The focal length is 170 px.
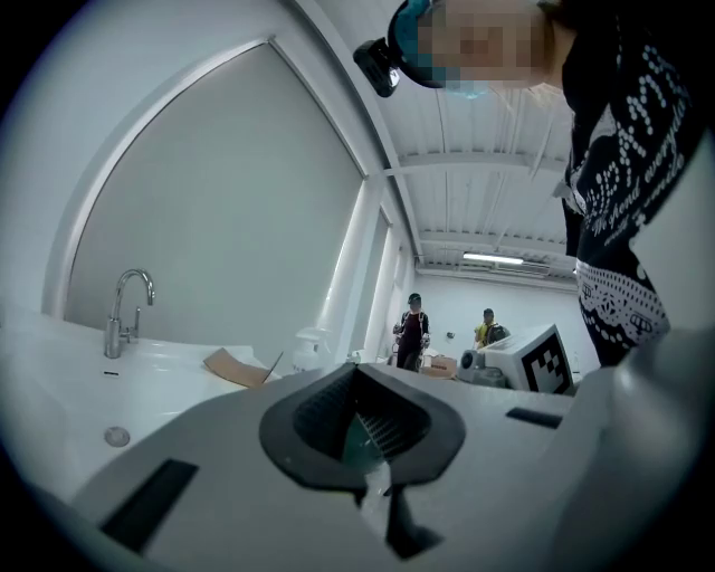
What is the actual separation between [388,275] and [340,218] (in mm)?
1393

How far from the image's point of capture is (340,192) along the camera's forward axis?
1.44 meters

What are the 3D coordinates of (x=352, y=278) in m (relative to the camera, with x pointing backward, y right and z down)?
(-1.513, -0.025, -0.052)

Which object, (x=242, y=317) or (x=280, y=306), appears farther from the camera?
(x=280, y=306)

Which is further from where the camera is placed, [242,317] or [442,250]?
[442,250]

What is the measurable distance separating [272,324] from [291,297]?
0.22 metres

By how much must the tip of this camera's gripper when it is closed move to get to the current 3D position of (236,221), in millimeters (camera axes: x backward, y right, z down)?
(-593, -593, -363)

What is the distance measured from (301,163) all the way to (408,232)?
2.67 metres

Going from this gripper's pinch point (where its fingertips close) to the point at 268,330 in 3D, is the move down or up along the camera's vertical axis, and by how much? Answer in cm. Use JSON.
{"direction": "down", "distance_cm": 23.2}

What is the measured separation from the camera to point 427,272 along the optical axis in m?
4.03

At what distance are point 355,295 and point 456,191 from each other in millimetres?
2142

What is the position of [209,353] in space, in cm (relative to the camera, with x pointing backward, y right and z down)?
(-46.7, -52.1, 24.8)

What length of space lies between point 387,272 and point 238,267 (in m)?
2.19

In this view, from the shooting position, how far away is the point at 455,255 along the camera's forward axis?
360.6 cm

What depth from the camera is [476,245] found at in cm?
290.0

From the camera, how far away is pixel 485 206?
6.946 ft

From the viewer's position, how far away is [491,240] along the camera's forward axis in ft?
8.97

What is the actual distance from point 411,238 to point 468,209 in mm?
1369

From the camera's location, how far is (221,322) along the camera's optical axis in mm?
694

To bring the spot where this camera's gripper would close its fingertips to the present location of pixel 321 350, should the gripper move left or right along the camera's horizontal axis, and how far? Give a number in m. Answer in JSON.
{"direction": "left", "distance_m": 0.095}

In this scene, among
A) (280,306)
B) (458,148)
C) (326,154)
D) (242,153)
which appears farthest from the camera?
(458,148)

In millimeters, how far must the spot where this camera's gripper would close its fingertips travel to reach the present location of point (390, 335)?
3195

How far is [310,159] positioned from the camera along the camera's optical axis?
1044 mm

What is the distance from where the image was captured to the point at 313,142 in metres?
1.03

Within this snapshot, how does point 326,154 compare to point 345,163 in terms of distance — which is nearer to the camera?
point 326,154

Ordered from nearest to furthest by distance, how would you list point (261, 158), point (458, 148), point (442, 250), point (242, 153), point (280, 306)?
point (242, 153) < point (261, 158) < point (280, 306) < point (458, 148) < point (442, 250)

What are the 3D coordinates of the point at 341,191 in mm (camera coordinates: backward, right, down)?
(-1457, -130, -869)
